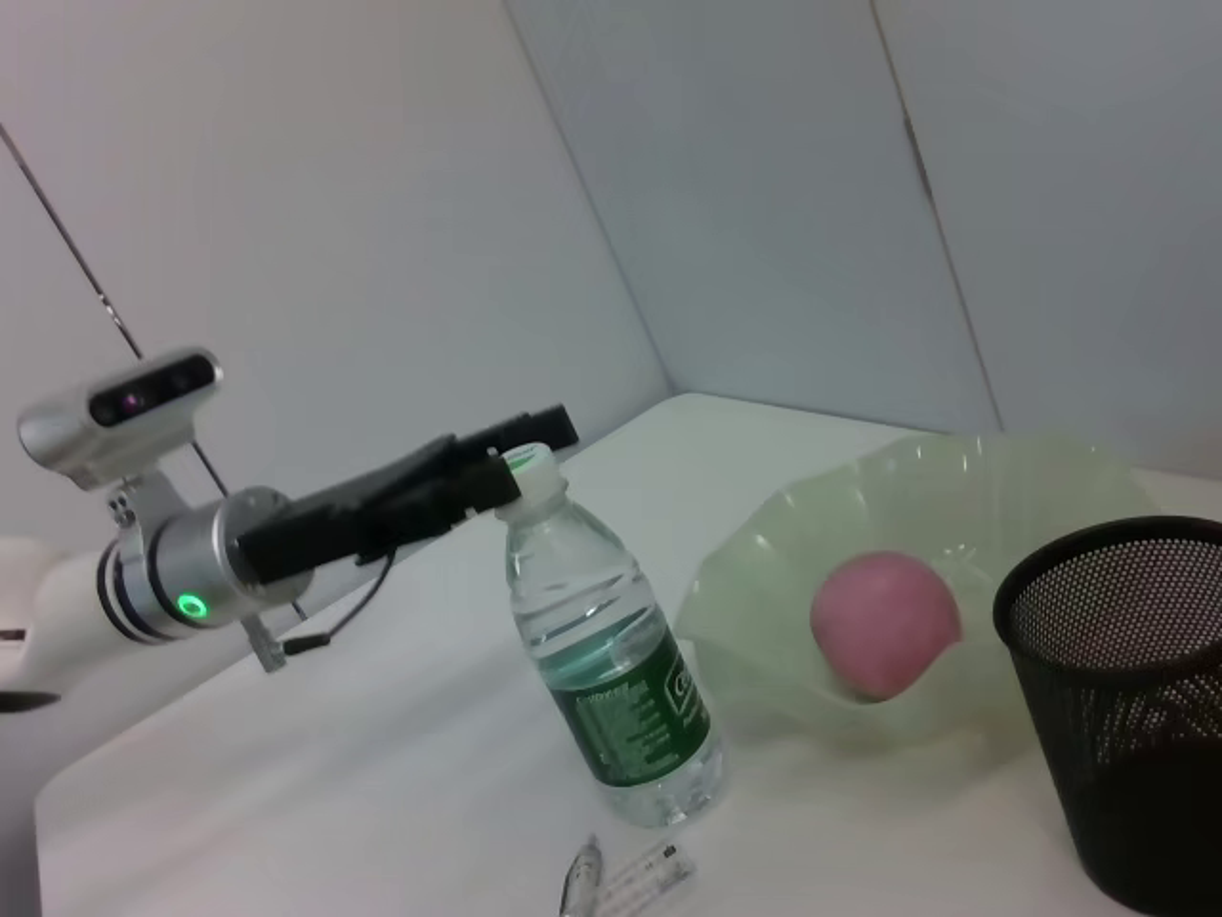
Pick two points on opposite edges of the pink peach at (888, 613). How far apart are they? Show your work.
Actual size ≈ 6.2 cm
Edge pixels: (831, 666), (933, 572)
Size in the image = √((933 − 831)² + (666 − 572)²) = 139 px
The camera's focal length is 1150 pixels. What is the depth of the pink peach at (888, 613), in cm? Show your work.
Distance = focal length × actual size / size in the image = 1150 × 6.2 / 139 = 51.3 cm
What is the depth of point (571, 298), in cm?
99.2
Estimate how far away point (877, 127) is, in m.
0.644
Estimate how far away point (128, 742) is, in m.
0.835
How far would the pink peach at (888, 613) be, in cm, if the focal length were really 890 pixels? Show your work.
Distance = focal length × actual size / size in the image = 890 × 6.2 / 139 = 39.7 cm
